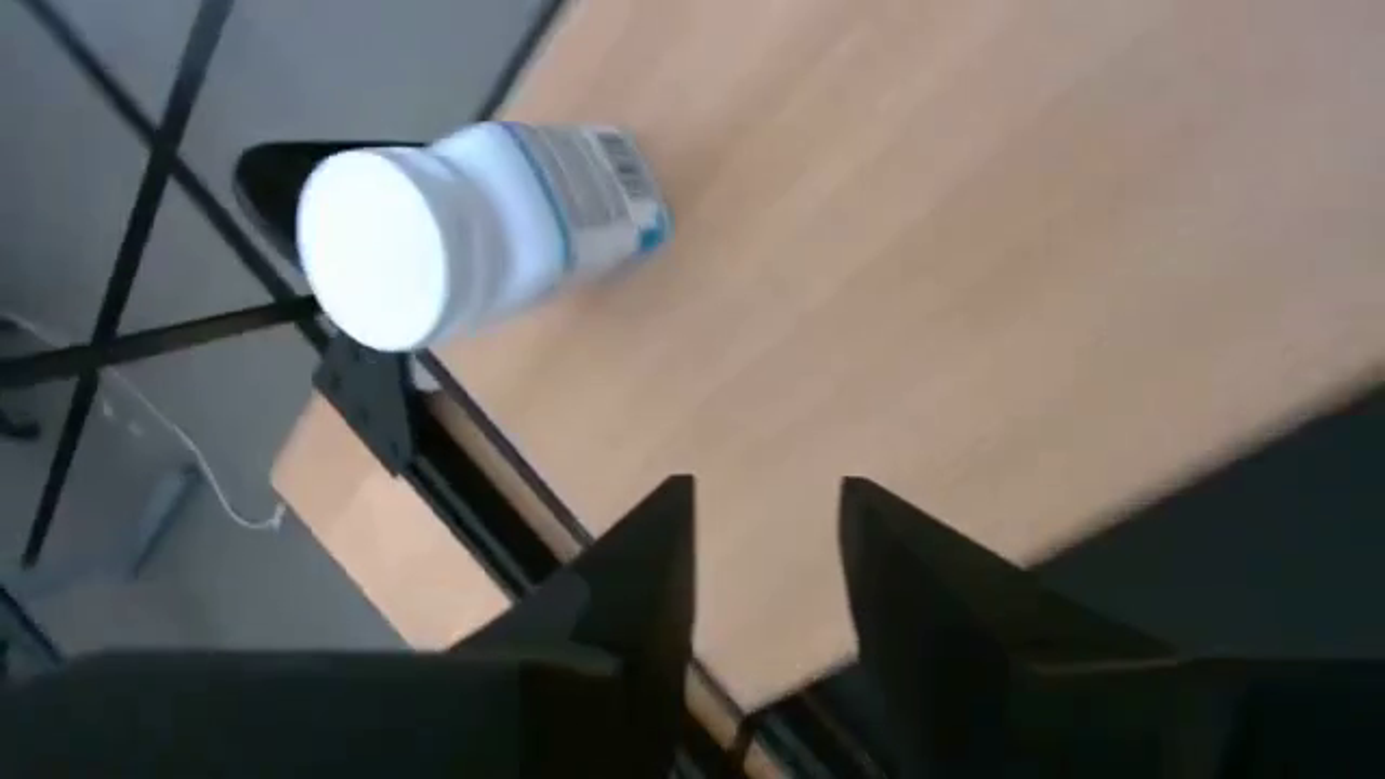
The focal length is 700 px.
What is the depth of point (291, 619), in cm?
190.8
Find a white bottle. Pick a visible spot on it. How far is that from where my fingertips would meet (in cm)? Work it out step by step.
Where the fingertips would meet: at (763, 519), depth: about 11.0 cm
White bottle: at (455, 226), depth: about 13.7 cm
Forward = object depth - fingertip depth = 13.7 - 11.0 = 2.7 cm
Right of the fingertips: about -5.8 cm
Down from the fingertips: about -5.2 cm
Total distance = sqrt(forward^2 + right^2 + down^2) = sqrt(2.7^2 + (-5.8)^2 + (-5.2)^2) = 8.2 cm
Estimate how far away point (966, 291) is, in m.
0.171
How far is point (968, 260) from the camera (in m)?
0.168
